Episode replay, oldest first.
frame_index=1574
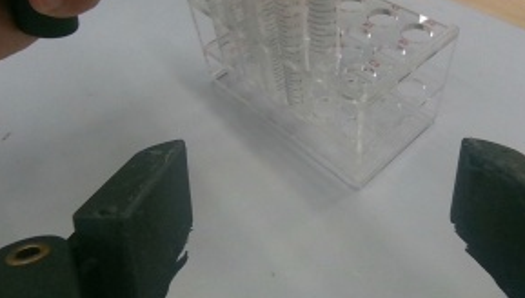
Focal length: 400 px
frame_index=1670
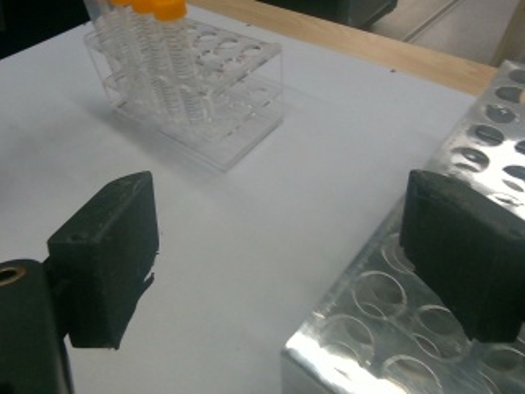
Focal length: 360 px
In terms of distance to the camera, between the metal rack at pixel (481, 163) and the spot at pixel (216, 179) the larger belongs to the spot at pixel (216, 179).
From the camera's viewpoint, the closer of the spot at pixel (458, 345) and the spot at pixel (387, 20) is the spot at pixel (458, 345).
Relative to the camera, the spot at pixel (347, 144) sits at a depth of 30.2 cm.
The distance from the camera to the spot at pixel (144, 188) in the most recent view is 9.0 cm.
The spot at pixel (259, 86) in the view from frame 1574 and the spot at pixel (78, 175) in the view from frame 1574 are 13.5 cm apart.
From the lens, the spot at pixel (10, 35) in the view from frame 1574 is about 17.9 cm away.
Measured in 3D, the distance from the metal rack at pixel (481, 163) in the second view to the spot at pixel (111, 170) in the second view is 26.4 cm.
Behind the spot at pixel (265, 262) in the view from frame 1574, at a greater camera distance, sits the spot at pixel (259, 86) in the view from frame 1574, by 6.0 cm.
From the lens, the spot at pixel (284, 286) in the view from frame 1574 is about 20.5 cm away.
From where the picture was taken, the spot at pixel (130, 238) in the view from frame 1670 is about 8.1 cm away.
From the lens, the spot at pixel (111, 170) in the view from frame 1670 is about 29.6 cm away.
